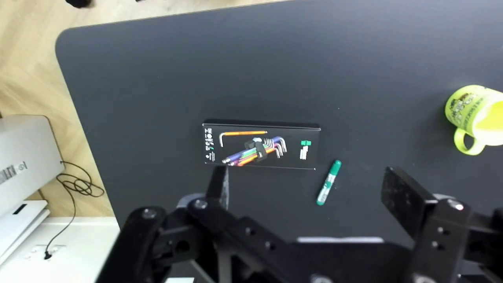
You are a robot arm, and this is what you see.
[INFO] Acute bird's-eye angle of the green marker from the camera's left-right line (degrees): 74
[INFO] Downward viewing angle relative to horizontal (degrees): 65
